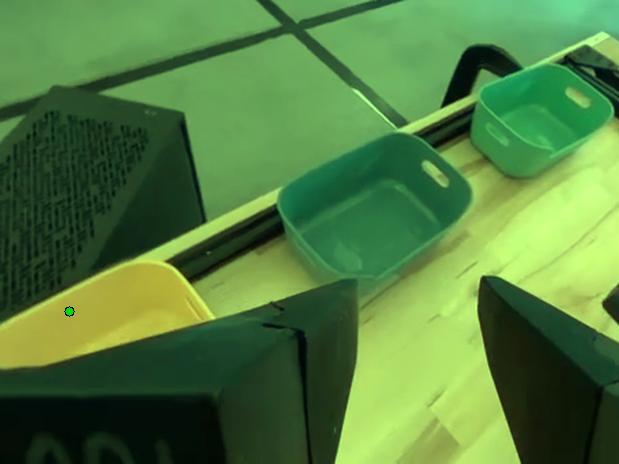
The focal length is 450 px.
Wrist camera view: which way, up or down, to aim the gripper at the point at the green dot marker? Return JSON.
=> {"value": "down"}
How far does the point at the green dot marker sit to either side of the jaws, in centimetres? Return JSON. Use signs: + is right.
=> {"right_cm": -20.5}
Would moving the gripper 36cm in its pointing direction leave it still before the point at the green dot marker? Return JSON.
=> {"value": false}
